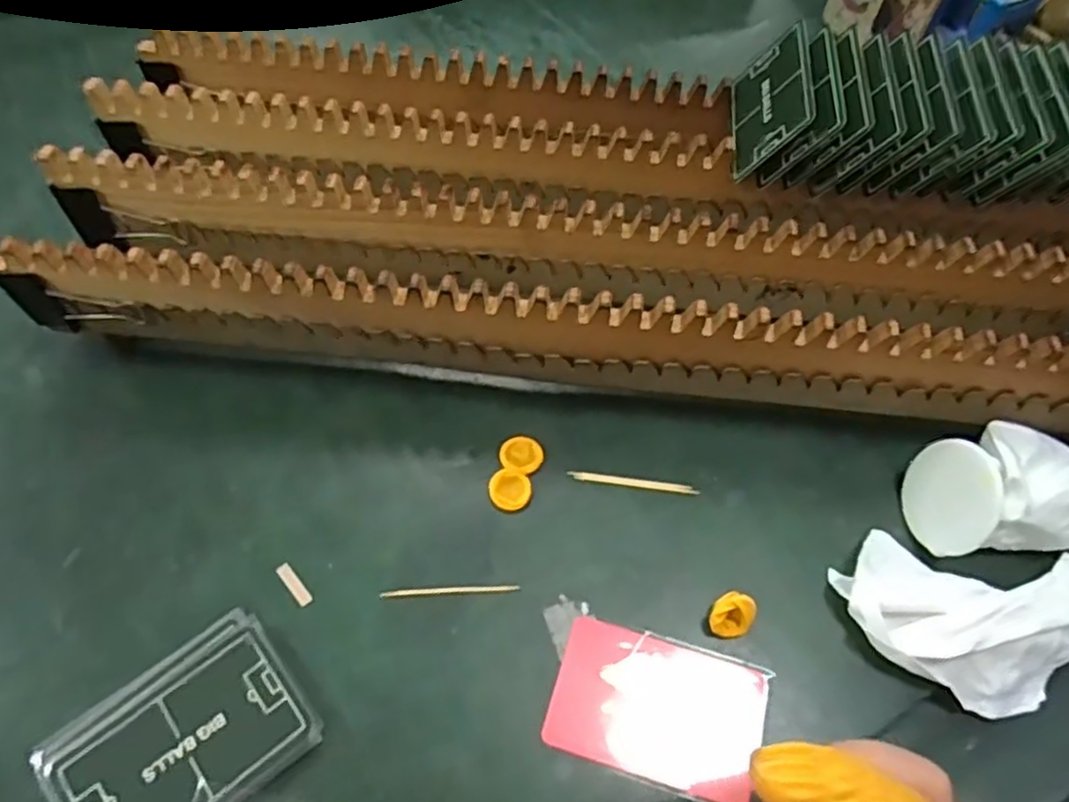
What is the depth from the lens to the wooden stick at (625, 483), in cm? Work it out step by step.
Edges: (567, 474), (698, 491)
True size across the line of sight ≈ 6.6 cm
Size in the image = √((698 - 567)² + (491 - 474)²) = 132 px
Focal length ≈ 700 px
Depth = focal length · true size / size in the image = 700 · 6.6 / 132 = 35.0 cm
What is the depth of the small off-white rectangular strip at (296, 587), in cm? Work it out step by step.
Edges: (280, 565), (308, 605)
True size across the line of sight ≈ 2.2 cm
Size in the image = √((308 - 280)² + (605 - 565)²) = 49 px
Depth = focal length · true size / size in the image = 700 · 2.2 / 49 = 31.4 cm
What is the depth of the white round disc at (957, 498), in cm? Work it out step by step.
Edges: (951, 438), (951, 557)
True size across the line of sight ≈ 5.5 cm
Size in the image = 557 - 438 = 119 px
Depth = focal length · true size / size in the image = 700 · 5.5 / 119 = 32.4 cm
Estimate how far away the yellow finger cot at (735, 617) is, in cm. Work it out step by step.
Edges: (707, 614), (756, 614)
True size across the line of sight ≈ 2.2 cm
Size in the image = 756 - 707 = 49 px
Depth = focal length · true size / size in the image = 700 · 2.2 / 49 = 31.4 cm
